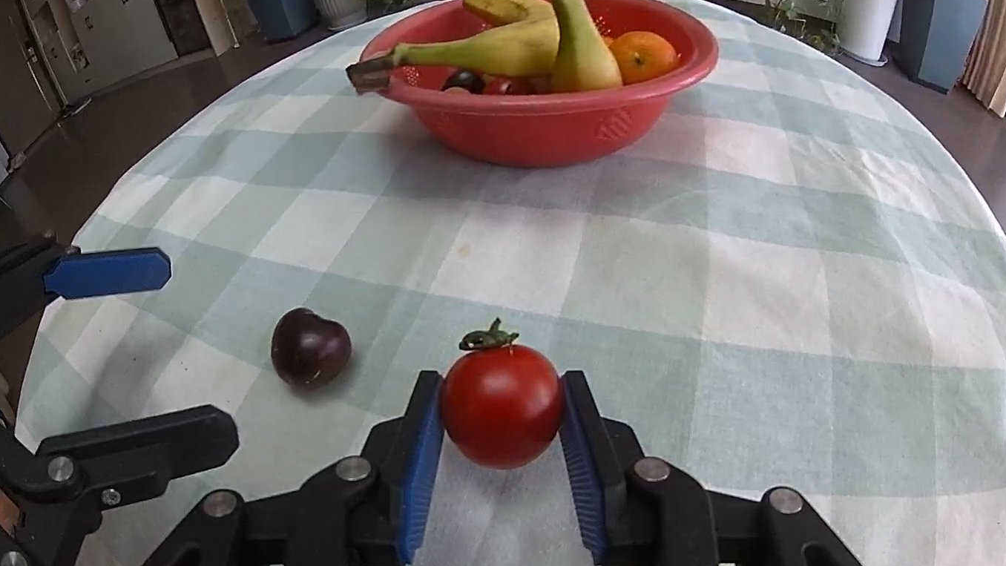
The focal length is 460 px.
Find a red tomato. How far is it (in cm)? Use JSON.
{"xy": [503, 406], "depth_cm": 10.2}
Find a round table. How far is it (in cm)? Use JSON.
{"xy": [794, 237], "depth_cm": 17.3}
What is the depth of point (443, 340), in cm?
16.5
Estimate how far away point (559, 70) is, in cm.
17.4
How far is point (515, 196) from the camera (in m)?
0.21
